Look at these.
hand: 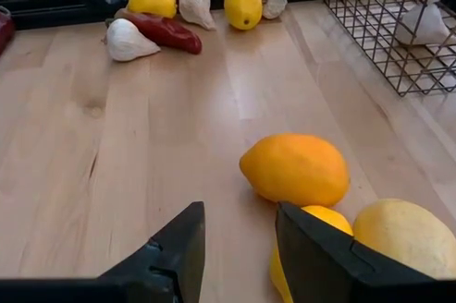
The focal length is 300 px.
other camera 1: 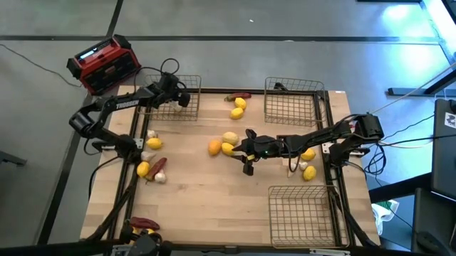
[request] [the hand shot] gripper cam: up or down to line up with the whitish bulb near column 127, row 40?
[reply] up
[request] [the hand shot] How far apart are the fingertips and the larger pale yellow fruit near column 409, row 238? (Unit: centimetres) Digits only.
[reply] 11.9
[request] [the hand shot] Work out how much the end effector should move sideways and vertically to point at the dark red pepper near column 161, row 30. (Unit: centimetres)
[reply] left by 7.3 / up by 8.4
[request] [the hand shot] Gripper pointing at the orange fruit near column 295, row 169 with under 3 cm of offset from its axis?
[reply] No.
